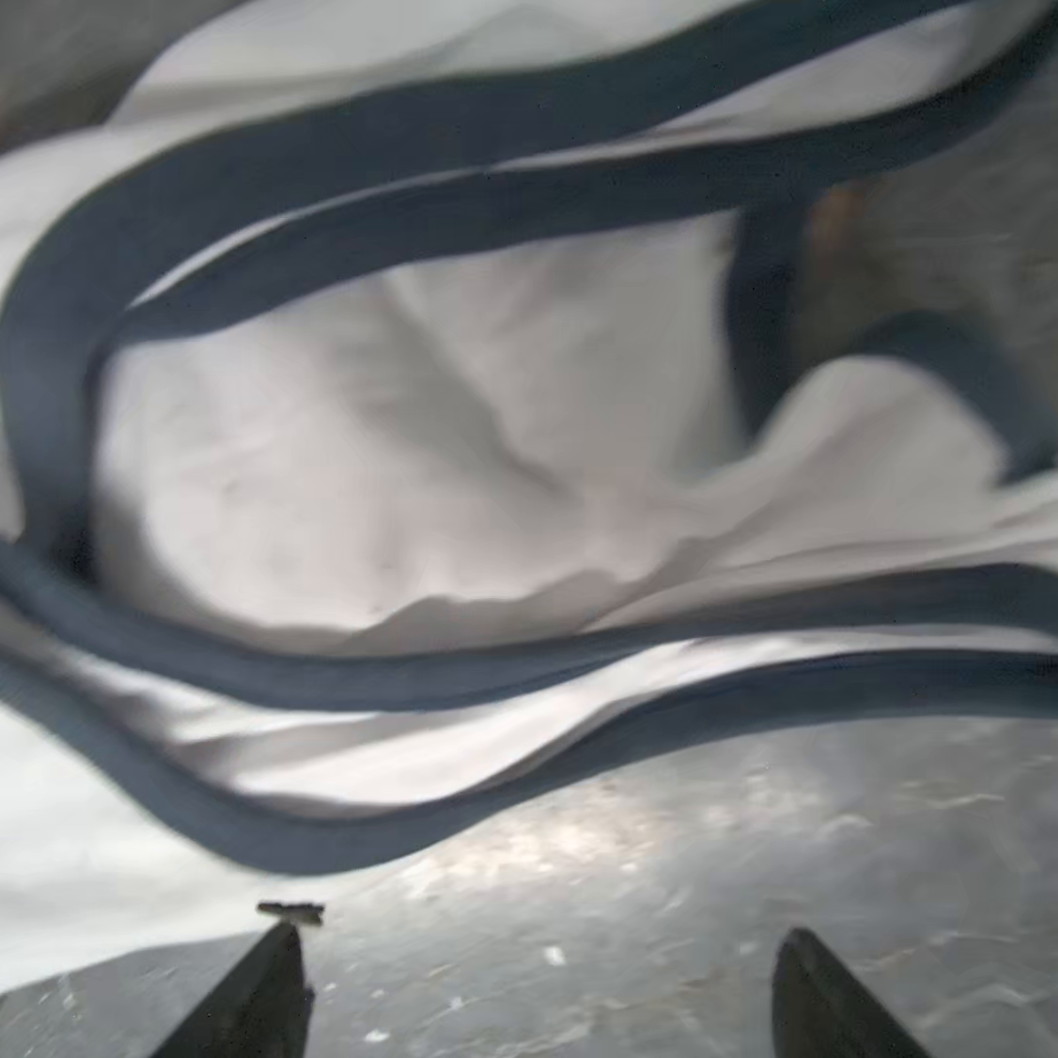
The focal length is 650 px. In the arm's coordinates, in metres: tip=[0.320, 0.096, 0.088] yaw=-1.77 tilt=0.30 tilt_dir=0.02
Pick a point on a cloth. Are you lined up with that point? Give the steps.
Cloth: pixel (464, 443)
Where the gripper would land: (564, 745)
Offset right in the picture ≈ -0.024 m
Offset up in the picture ≈ 0.070 m
Picture right, in the arm's axes = (cos(yaw), sin(yaw)) = (cos(-1.77), sin(-1.77)) = (-0.198, -0.980)
Picture up, in the arm's axes = (-sin(yaw), cos(yaw)) = (0.980, -0.198)
Move = offset right · picture right + offset up · picture up = -0.024 · (-0.198, -0.980) + 0.070 · (0.980, -0.198) = (0.073, 0.010) m
Target = tip + move = (0.320, 0.096) + (0.073, 0.010) = (0.393, 0.106) m
Distance to move = √(0.073² + 0.010²) = 0.074 m
Lined up (within 0.02 m)? 0.074 ≥ 0.02, so no
